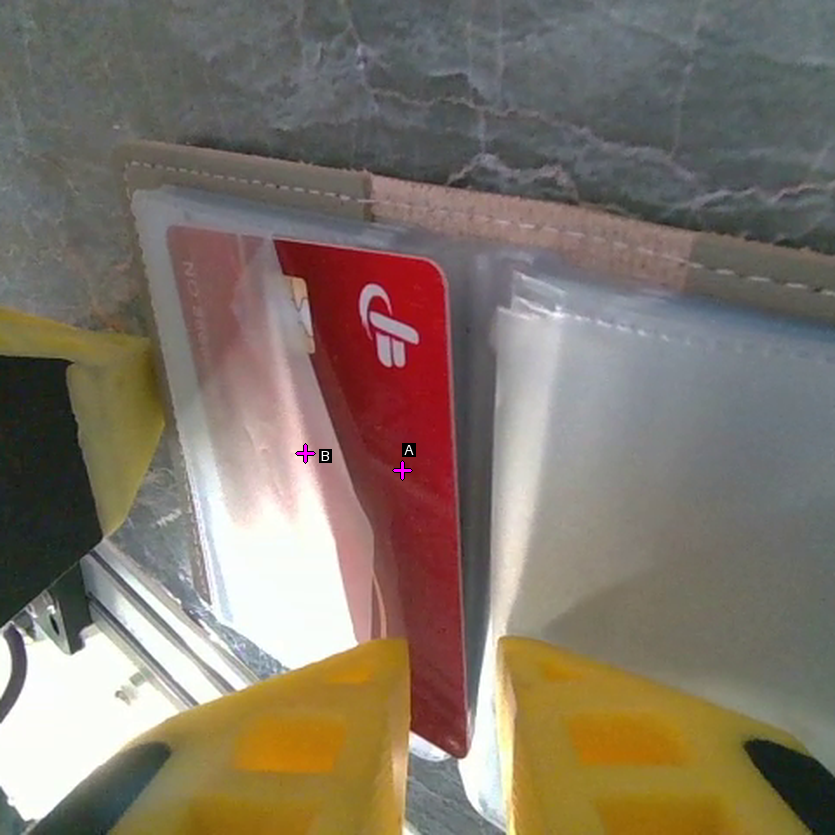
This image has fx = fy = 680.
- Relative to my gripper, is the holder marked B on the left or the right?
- left
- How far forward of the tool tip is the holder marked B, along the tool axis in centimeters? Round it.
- ~3cm
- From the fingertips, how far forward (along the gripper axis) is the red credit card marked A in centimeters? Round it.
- ~2cm
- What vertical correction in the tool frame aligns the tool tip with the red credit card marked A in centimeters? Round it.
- 2cm up
